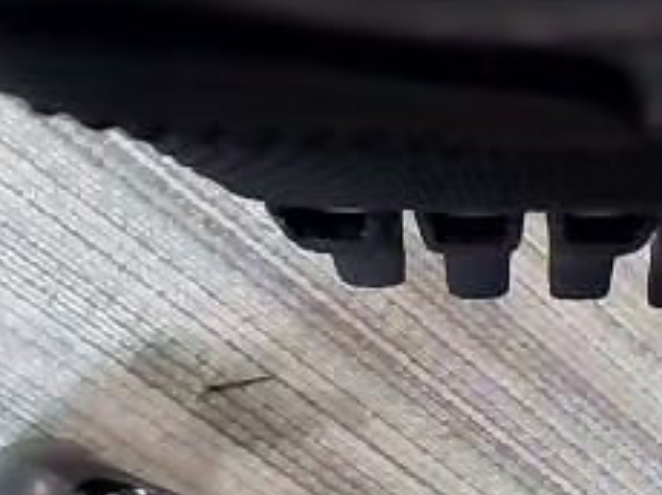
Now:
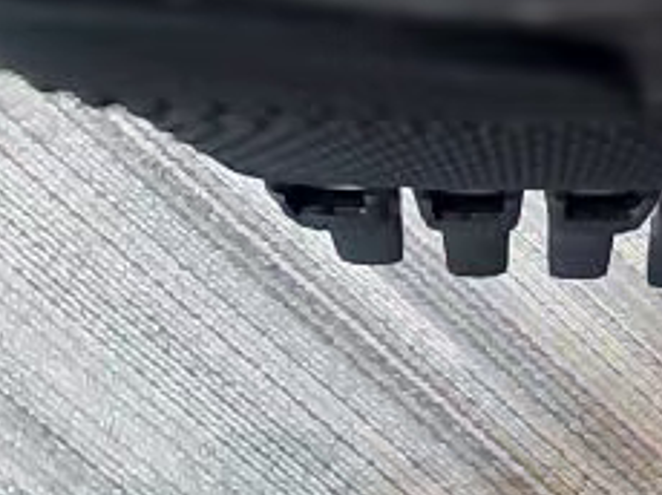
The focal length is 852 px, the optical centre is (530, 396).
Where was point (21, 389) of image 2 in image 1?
out of view
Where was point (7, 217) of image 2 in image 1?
out of view
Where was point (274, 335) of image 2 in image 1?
[37, 158]
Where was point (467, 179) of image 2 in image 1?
on the gripper
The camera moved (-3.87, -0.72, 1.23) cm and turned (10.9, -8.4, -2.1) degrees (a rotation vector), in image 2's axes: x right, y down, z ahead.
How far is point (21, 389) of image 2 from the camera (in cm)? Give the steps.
Match in image 1: out of view, so can't triangulate
Depth by eye ≈ 43.5 cm
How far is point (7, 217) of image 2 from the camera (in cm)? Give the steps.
Match in image 1: out of view, so can't triangulate
Depth by eye ≈ 44.0 cm
